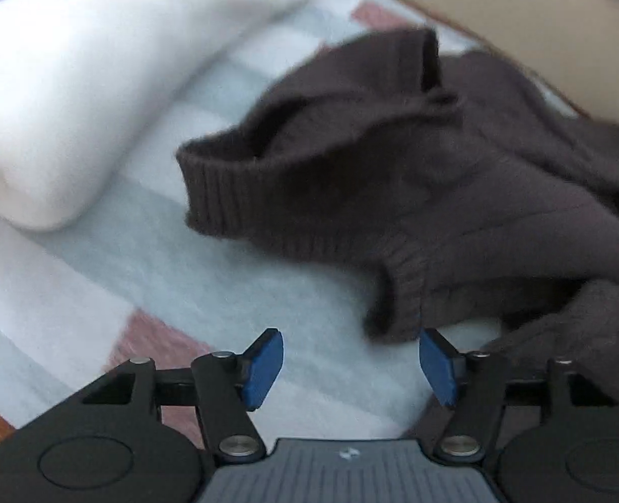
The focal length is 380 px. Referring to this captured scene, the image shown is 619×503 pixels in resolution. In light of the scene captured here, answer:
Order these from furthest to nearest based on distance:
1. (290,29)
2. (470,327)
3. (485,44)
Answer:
(485,44)
(290,29)
(470,327)

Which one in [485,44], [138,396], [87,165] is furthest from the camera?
[485,44]

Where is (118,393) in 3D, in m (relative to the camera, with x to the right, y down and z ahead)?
(-0.052, 0.037, 0.087)

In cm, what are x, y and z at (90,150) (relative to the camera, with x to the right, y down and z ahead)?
(-11.1, -5.1, 16.4)

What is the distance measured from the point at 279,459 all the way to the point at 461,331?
17.4 centimetres

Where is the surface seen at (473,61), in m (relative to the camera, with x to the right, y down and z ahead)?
(0.146, -0.177, 0.293)

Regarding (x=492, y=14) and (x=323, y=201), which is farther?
(x=492, y=14)

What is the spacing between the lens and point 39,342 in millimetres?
151

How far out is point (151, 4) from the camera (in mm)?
165

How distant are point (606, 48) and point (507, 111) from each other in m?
0.23

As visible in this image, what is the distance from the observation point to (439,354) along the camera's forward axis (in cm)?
11.1

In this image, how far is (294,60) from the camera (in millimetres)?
282

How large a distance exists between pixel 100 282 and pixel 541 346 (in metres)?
0.24

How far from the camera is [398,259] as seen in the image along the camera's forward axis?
0.20 metres

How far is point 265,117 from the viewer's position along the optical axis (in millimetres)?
178

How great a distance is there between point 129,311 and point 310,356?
0.312ft

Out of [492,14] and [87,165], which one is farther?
[492,14]

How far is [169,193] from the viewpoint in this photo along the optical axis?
0.20 m

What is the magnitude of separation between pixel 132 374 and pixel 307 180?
0.12m

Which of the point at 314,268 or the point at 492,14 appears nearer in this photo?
the point at 314,268

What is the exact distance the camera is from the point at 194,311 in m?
0.18

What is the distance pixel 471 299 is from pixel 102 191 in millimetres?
222

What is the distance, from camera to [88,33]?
141mm
